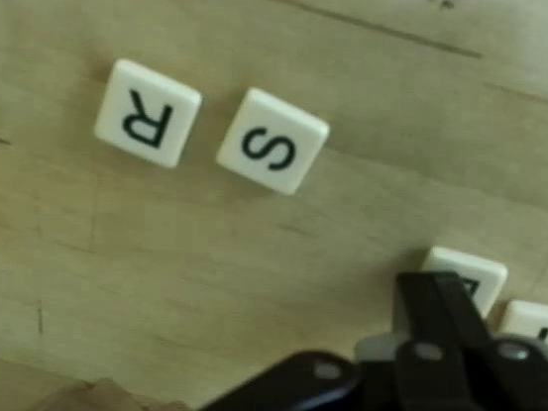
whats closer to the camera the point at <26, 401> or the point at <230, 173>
Pretty sure it's the point at <230, 173>.

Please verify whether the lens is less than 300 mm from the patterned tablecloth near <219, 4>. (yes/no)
I can't spot any patterned tablecloth.

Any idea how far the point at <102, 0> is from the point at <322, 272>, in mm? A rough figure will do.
79 mm

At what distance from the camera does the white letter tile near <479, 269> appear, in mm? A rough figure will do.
I'd say 169 mm.

